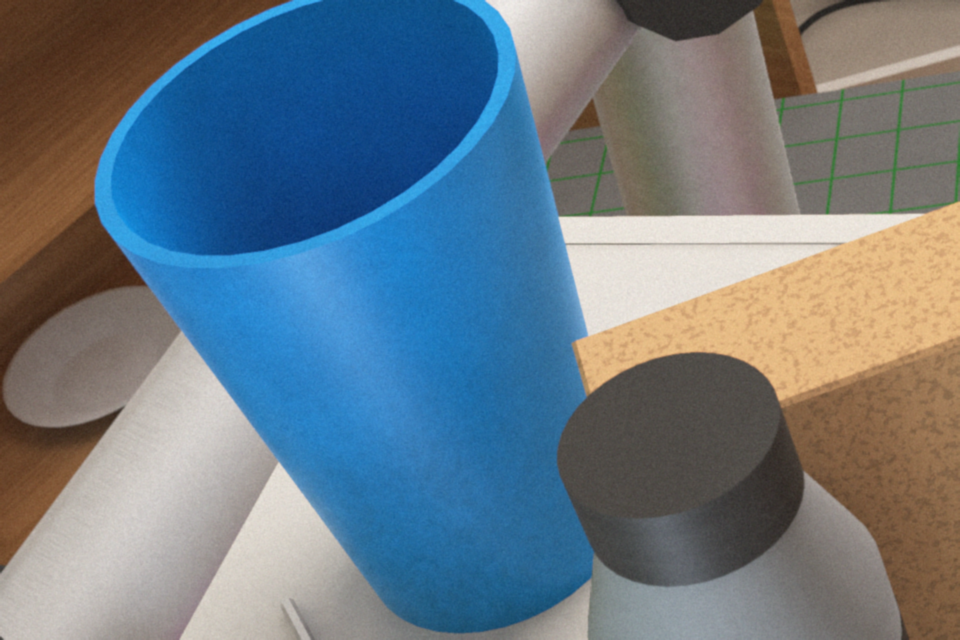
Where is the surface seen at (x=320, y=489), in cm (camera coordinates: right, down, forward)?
(-2.8, 3.0, 43.3)

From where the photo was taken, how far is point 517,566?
44.3cm

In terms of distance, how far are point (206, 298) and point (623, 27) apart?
378mm

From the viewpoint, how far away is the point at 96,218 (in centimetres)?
197.5

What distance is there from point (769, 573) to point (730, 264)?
20.0cm

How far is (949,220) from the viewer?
0.370 meters

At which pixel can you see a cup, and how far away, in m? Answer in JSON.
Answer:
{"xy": [385, 308], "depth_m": 0.393}

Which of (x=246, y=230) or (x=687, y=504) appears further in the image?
(x=246, y=230)

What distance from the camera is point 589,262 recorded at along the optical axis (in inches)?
20.70

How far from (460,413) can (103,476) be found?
0.973 ft

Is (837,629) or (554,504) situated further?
(554,504)

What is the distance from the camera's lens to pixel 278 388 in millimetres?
409

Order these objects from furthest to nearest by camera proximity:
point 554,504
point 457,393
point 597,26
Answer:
point 597,26
point 554,504
point 457,393

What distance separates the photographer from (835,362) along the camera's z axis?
0.355m

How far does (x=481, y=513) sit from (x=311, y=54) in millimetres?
89

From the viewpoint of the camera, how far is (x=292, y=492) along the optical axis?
502 mm

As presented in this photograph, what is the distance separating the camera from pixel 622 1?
74.2 cm

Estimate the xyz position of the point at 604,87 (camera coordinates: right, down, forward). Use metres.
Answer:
(0.041, -0.076, 0.803)
